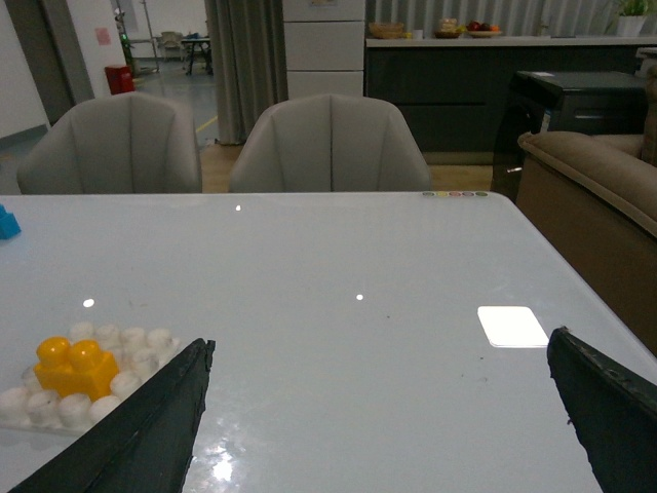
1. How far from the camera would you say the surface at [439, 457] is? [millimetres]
361 millimetres
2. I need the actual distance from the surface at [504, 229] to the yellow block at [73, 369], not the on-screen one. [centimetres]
68.8 centimetres
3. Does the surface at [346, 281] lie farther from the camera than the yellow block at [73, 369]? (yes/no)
Yes
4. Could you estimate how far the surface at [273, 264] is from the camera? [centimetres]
65.3 centimetres
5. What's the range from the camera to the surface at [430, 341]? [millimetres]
491 millimetres
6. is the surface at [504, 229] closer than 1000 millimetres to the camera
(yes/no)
Yes
